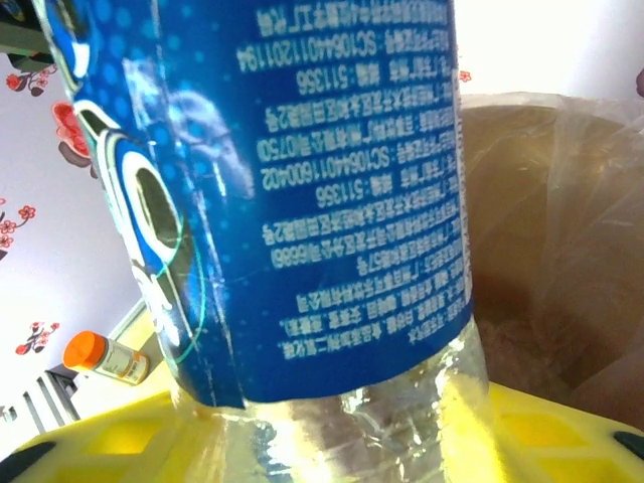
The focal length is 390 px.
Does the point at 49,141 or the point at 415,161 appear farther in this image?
the point at 49,141

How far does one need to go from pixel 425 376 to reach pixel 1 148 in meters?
0.65

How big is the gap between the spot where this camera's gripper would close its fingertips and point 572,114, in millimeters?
209

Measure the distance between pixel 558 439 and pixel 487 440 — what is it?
0.02 metres

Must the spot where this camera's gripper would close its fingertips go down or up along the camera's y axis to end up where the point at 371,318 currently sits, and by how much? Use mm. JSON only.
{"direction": "up", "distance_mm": 24}

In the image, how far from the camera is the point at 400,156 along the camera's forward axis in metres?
0.06

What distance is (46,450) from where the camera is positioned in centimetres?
6.2

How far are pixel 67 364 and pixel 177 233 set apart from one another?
1.895ft

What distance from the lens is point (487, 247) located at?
29.5 centimetres

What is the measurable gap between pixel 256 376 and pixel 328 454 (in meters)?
0.02

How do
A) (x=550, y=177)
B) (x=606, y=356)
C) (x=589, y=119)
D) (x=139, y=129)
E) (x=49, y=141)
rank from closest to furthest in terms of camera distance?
1. (x=139, y=129)
2. (x=589, y=119)
3. (x=550, y=177)
4. (x=606, y=356)
5. (x=49, y=141)

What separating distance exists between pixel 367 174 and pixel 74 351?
593 millimetres

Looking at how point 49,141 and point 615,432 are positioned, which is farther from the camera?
point 49,141

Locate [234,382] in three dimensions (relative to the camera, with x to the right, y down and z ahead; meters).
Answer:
(-0.015, 0.024, 0.066)

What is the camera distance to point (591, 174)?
0.21m

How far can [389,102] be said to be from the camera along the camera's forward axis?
0.06 metres

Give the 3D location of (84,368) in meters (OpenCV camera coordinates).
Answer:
(-0.319, 0.168, 0.513)

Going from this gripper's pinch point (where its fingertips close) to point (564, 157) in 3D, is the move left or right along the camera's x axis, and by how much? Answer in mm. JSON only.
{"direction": "right", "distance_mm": 131}

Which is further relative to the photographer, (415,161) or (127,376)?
(127,376)

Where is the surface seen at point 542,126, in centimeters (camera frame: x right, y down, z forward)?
(12.4, -6.6, 22.0)

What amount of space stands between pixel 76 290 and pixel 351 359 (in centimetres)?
73.2

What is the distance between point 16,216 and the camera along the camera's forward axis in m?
0.56

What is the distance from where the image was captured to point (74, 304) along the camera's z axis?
0.66 meters

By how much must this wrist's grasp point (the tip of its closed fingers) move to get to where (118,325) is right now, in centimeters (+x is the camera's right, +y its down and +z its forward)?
(-39.3, 12.1, 64.4)

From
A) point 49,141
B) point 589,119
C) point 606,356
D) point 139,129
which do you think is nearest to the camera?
point 139,129

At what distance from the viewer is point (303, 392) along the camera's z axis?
6.4 cm

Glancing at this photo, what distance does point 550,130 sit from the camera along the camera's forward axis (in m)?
0.22
